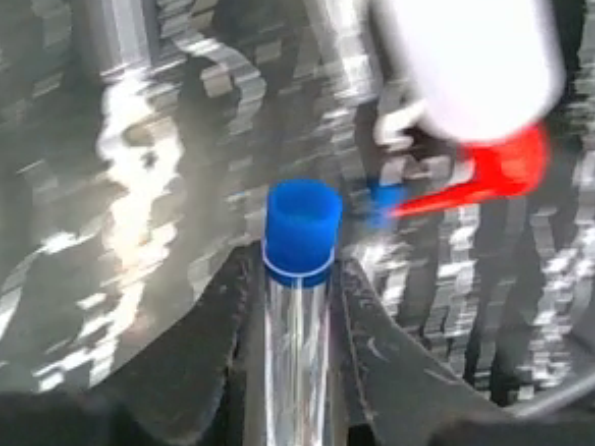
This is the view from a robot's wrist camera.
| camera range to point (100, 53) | 9.7 inches |
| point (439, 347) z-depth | 16.2 inches |
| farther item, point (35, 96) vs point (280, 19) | point (280, 19) |
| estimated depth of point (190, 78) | 10.7 inches |
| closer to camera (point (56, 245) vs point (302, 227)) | point (302, 227) |
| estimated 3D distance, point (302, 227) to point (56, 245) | 5.6 inches |
